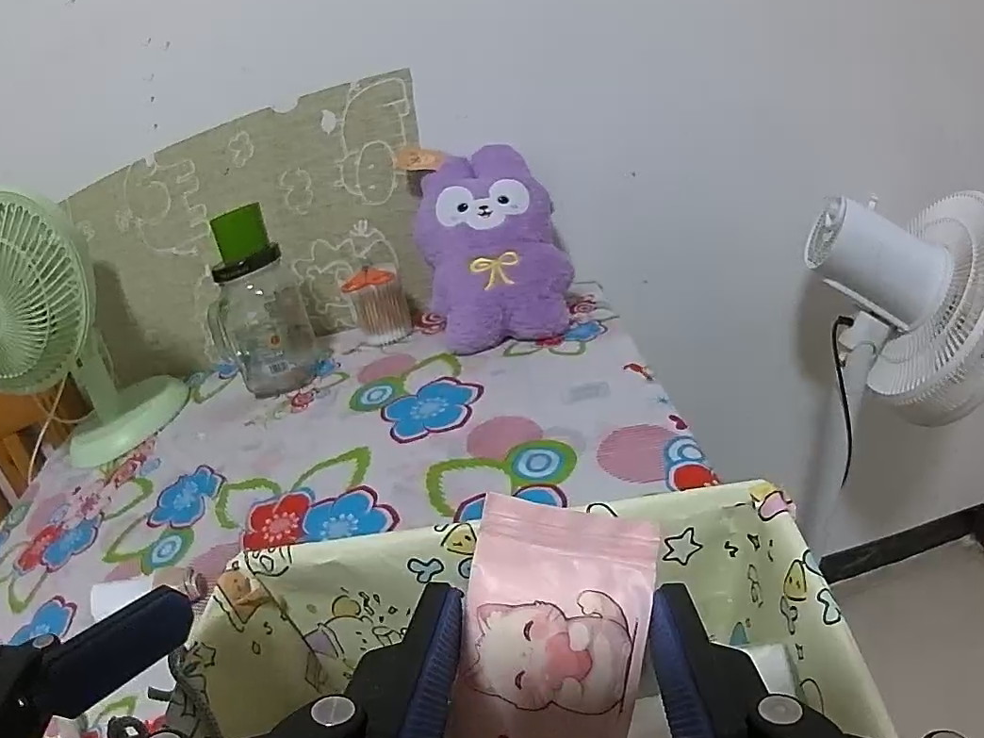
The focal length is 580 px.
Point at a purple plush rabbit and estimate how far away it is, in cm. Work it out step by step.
Location: (482, 231)
Opposite edges: (429, 263), (553, 232)
Apparent size = sqrt((553 - 429)^2 + (263 - 232)^2) = 128 px
Physical size: about 12.2 cm
Depth = focal length * physical size / apparent size = 580 * 12.2 / 128 = 55.3 cm
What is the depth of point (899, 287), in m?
0.52
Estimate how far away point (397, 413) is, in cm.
46.1
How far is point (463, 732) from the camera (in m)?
0.11
